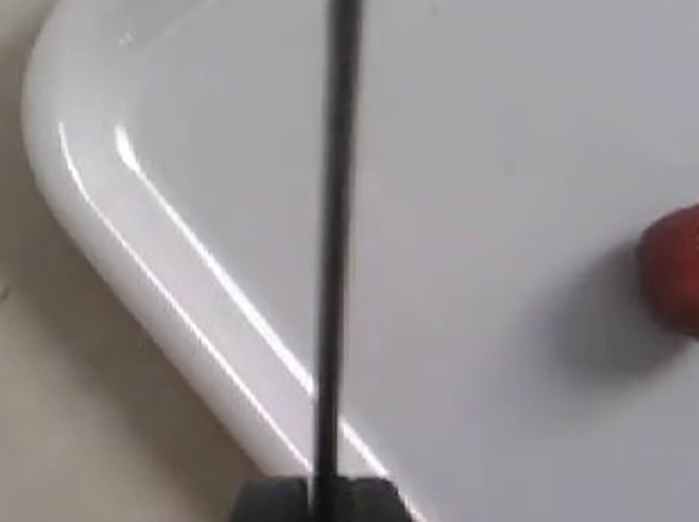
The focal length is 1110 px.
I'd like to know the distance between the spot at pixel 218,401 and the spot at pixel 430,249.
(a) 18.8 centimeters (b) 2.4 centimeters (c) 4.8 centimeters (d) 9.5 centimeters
c
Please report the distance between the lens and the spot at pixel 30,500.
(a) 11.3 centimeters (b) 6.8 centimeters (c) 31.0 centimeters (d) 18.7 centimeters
d
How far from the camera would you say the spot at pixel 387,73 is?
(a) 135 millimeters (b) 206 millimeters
b
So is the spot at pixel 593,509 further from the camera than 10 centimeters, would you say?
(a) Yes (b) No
a
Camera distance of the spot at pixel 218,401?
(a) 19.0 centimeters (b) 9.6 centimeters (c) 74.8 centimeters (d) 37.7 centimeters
a
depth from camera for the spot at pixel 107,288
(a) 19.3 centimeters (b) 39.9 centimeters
a
